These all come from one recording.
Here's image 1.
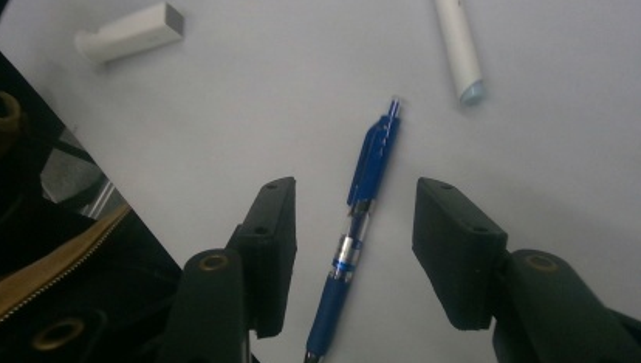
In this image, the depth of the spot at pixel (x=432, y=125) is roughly 17 cm.
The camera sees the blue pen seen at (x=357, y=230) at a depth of 17 cm.
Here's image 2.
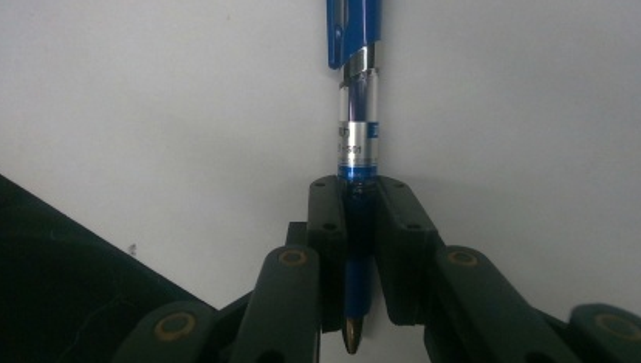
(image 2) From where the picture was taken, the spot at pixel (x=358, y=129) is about 8 cm away.
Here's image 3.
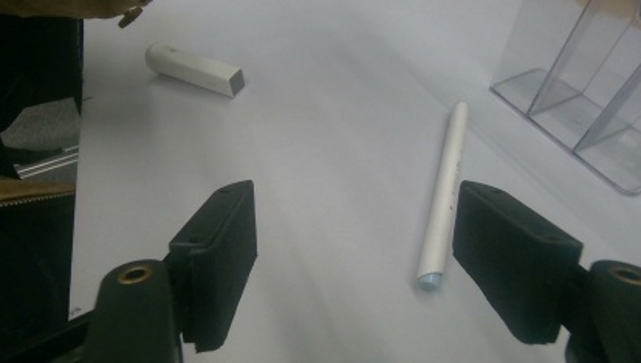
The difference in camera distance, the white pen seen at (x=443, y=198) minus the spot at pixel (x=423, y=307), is 3 cm.
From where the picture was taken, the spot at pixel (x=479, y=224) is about 9 cm away.
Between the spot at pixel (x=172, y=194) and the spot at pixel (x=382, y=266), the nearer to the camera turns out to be the spot at pixel (x=382, y=266).
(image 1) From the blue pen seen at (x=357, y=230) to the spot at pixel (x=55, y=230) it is 30 cm.
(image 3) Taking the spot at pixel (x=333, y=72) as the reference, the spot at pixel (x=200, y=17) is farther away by 7 cm.
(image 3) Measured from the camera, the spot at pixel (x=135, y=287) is 6 cm away.
